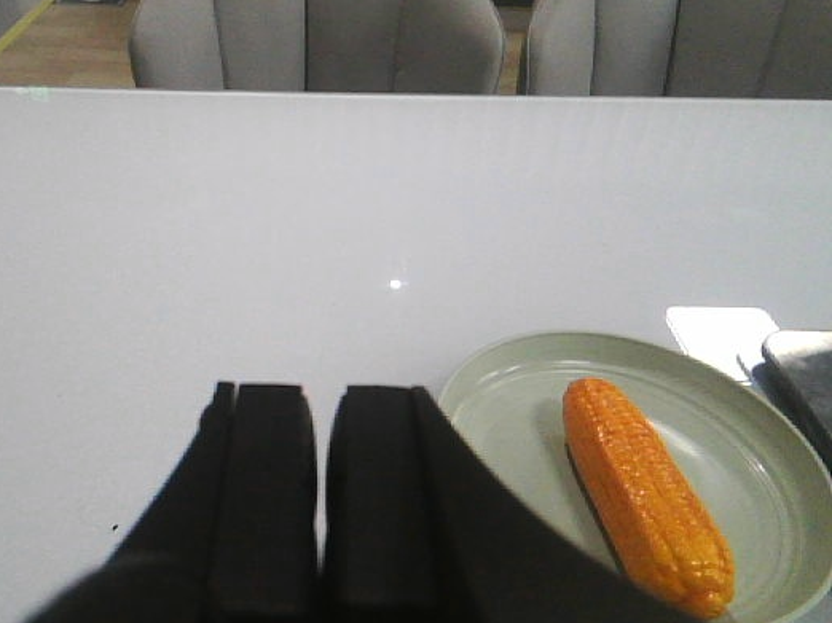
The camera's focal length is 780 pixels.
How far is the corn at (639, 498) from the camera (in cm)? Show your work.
Physical size ≈ 12.9 cm
Edges: (570, 386), (713, 617)
Size in the image = √((713 - 570)² + (617 - 386)²) = 272 px
Distance from the camera = focal length × physical size / size in the image = 780 × 12.9 / 272 = 37.0 cm
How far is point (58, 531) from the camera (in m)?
0.391
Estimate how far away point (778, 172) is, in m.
0.724
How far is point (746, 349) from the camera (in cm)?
47.9
